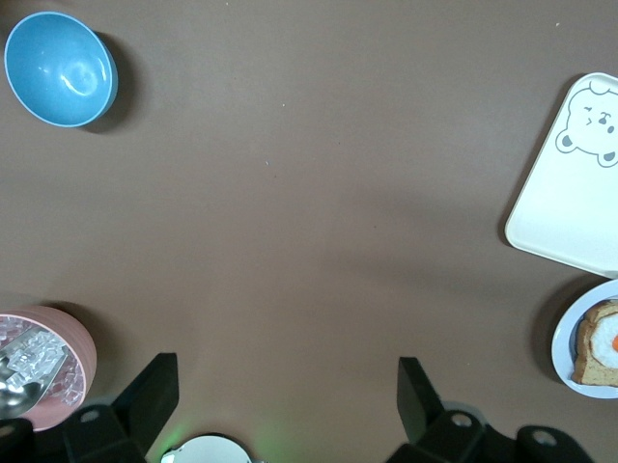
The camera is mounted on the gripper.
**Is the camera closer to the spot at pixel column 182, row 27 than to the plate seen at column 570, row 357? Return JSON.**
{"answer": true}

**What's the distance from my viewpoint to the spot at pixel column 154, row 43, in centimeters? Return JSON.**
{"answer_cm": 51.1}

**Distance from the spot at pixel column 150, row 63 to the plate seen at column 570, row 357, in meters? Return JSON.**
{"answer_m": 0.792}

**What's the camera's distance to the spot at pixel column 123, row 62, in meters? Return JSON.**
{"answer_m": 0.517}

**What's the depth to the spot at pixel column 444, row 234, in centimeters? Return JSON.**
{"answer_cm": 58.5}

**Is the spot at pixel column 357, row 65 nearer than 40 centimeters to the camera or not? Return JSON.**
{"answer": false}

